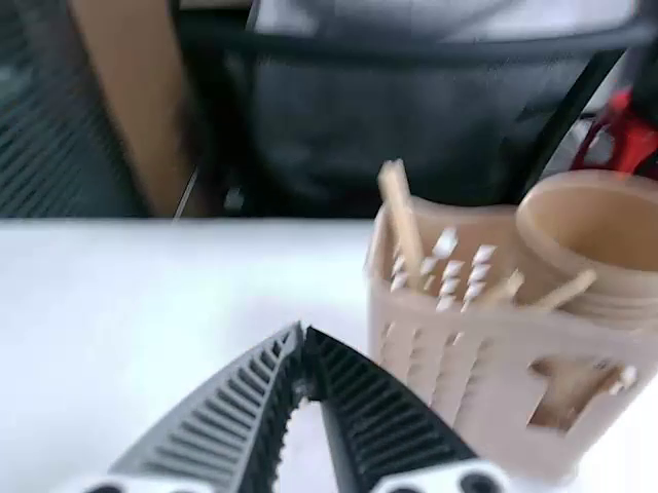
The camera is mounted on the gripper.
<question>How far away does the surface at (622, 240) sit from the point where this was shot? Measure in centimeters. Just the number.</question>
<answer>23.0</answer>
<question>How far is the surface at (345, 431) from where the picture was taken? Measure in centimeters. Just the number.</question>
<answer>9.1</answer>
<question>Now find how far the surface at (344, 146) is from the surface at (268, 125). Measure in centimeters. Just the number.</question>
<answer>9.6</answer>
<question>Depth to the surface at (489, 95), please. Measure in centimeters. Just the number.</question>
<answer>52.4</answer>
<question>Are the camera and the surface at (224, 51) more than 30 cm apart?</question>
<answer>yep</answer>
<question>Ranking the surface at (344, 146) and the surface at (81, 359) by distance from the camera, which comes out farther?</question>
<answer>surface at (344, 146)</answer>
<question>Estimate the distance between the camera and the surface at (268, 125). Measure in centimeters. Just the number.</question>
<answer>55.6</answer>
